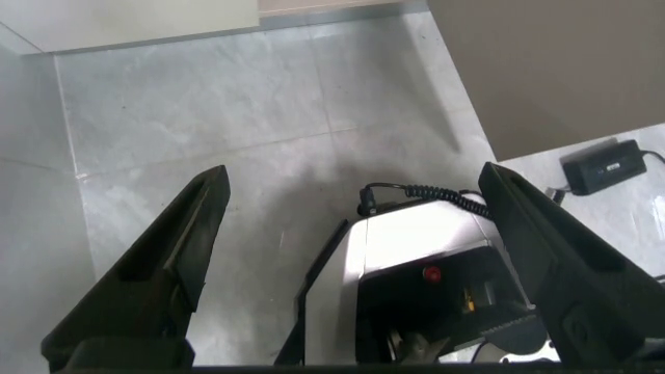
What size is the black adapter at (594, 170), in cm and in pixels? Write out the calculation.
Real size ≈ 21.2 cm
Edges: (568, 180), (643, 154)
Apparent size = √((643 - 568)² + (180 - 154)²) = 79 px
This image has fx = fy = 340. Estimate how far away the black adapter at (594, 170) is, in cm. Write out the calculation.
Depth = focal length · real size / apparent size = 340 · 21.2 / 79 = 91.2 cm
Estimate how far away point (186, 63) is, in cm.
77.8
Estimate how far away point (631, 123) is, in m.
0.518
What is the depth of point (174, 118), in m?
0.767
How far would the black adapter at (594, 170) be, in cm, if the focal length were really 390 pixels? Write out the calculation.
Depth = focal length · real size / apparent size = 390 · 21.2 / 79 = 104.7 cm
